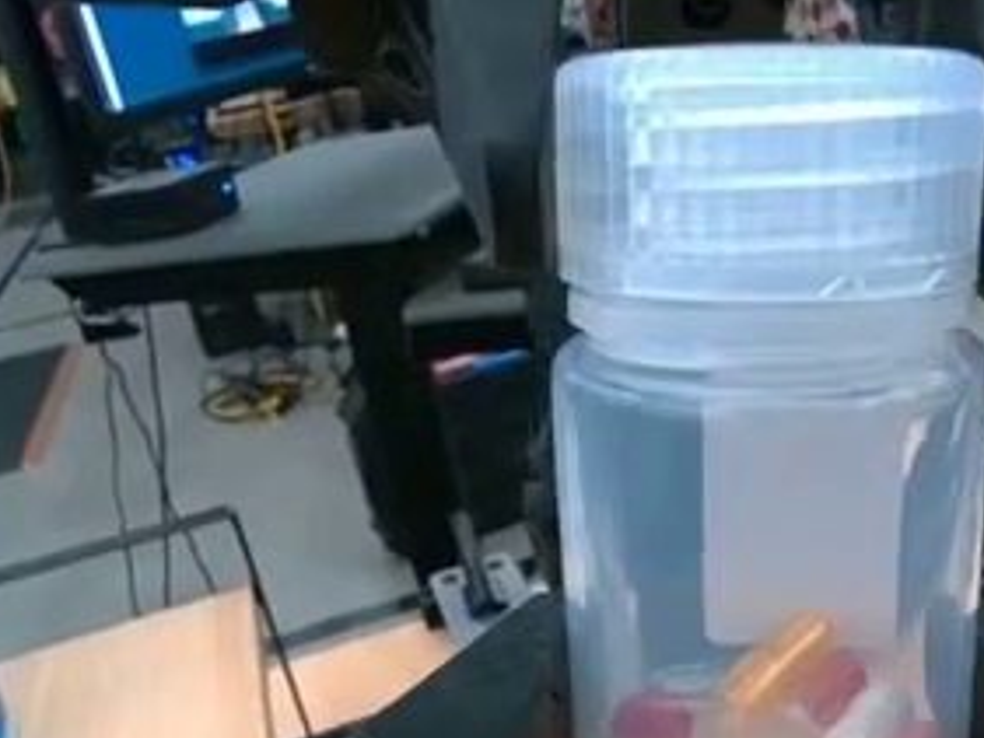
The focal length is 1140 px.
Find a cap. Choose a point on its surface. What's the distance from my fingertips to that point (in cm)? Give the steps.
Where the fingertips would meet: at (755, 664), depth: about 11.0 cm
Cap: at (768, 162), depth: about 7.4 cm
Ahead = object depth - fingertip depth = 7.4 - 11.0 = -3.6 cm
Right of the fingertips: about -0.2 cm
Down from the fingertips: about -3.9 cm
Distance = sqrt(ahead^2 + right^2 + down^2) = sqrt((-3.6)^2 + (-0.2)^2 + (-3.9)^2) = 5.3 cm
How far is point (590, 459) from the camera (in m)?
0.09
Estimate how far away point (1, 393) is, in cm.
402.2
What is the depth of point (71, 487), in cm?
313.7
